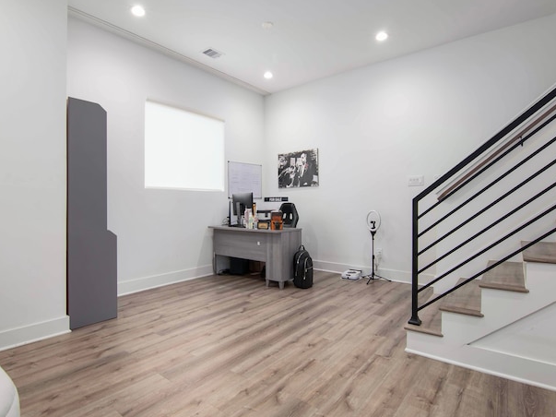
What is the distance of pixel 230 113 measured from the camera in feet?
17.2

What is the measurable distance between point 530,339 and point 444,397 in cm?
66

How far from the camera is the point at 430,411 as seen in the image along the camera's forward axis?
163 cm

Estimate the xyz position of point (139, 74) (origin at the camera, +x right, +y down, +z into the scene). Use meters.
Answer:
(-1.81, -1.76, 4.05)

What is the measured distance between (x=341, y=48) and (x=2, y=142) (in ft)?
12.7

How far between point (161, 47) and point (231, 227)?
2630 millimetres

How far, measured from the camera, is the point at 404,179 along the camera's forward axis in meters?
4.39

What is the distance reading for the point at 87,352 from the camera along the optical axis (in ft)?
7.59

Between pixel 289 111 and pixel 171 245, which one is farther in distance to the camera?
pixel 289 111

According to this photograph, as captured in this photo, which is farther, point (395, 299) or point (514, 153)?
point (395, 299)

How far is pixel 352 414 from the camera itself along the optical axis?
1610mm

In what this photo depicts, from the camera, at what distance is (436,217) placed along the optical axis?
3.96 meters

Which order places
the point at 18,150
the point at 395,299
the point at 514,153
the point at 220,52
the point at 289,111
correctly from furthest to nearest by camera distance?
the point at 289,111, the point at 220,52, the point at 395,299, the point at 514,153, the point at 18,150

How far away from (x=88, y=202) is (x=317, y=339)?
94.0 inches

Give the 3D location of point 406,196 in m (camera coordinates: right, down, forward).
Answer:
(1.81, -0.16, 4.35)

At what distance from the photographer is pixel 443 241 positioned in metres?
3.36

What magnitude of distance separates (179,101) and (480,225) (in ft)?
13.7

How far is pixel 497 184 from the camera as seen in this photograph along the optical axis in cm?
313

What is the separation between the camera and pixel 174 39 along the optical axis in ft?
12.9

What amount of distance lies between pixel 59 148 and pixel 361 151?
3844 mm

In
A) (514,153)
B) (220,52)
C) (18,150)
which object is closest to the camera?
(18,150)

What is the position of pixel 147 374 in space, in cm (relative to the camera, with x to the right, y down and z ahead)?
(-86, 109, 201)
